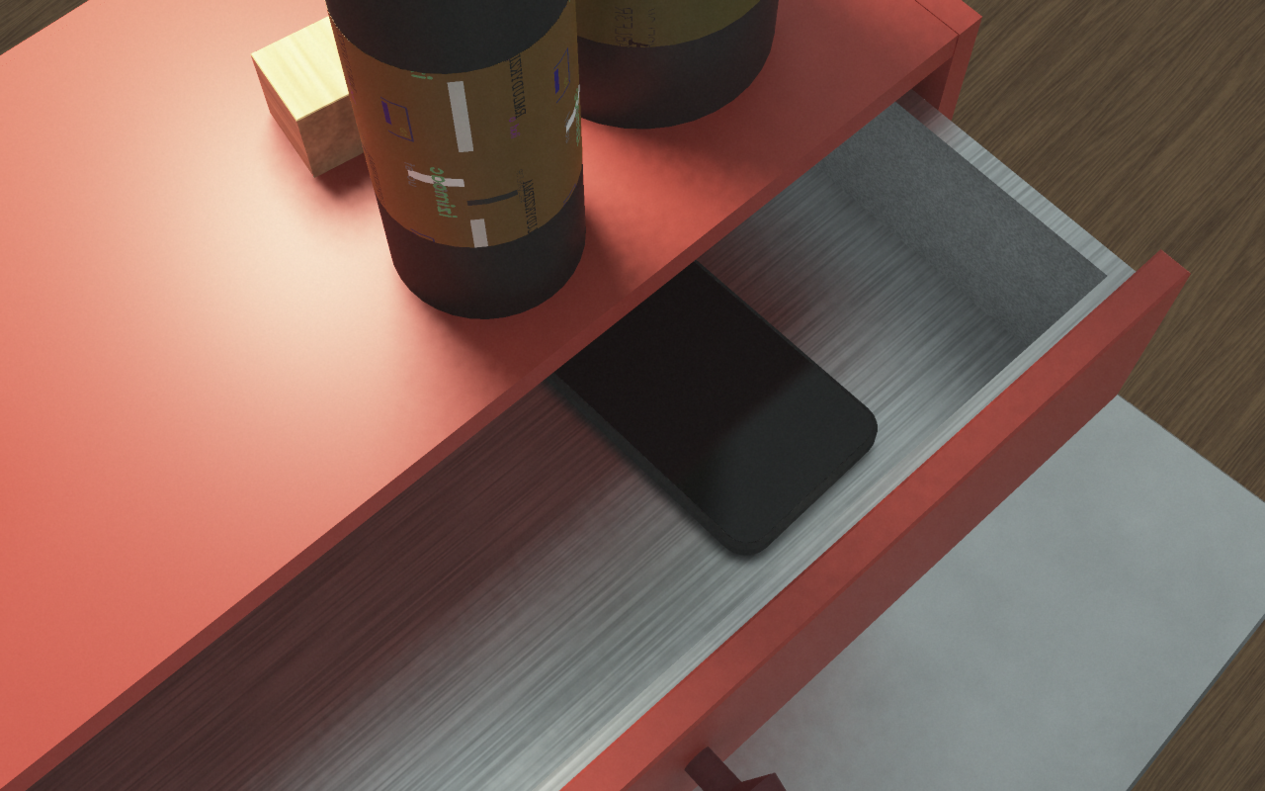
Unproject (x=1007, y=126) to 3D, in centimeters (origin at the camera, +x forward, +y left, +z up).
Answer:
(206.0, -48.9, 35.1)

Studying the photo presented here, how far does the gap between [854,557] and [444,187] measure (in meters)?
0.155

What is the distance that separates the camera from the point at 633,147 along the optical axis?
495mm

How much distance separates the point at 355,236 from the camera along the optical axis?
18.90 inches

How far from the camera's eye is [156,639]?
42.3 centimetres

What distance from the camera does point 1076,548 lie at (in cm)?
87.5

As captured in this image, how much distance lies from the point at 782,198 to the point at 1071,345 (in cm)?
15.8

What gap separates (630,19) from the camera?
0.452 m

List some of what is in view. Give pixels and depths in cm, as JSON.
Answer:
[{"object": "phone", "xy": [718, 409], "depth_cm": 55.3}]

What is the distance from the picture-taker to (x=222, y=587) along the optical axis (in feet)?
1.409

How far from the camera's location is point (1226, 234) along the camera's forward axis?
1985mm

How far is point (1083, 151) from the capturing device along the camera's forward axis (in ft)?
6.698

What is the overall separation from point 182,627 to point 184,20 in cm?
20.9

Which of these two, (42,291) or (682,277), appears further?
(682,277)

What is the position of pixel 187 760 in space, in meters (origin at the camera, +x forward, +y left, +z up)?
(0.506, 0.143, -0.117)

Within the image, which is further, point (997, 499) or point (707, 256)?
point (707, 256)

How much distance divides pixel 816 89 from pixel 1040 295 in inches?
4.36

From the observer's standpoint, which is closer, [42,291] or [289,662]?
[42,291]
